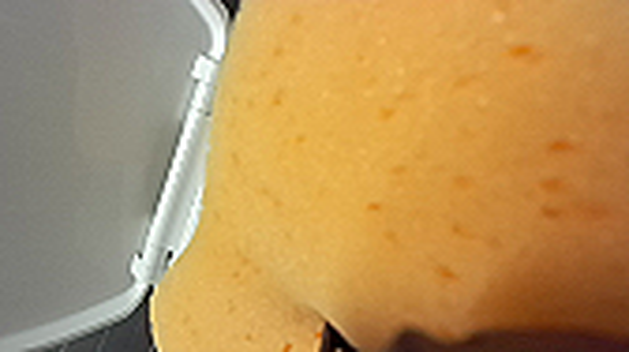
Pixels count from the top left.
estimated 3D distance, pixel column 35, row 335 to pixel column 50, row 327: 11 millimetres.
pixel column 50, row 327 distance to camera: 272 millimetres.
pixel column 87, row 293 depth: 286 millimetres.
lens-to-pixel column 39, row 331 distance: 270 millimetres.
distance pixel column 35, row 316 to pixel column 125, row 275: 70 millimetres.
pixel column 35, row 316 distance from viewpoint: 267 millimetres.
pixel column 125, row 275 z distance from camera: 301 millimetres.
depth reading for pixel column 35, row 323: 269 millimetres.
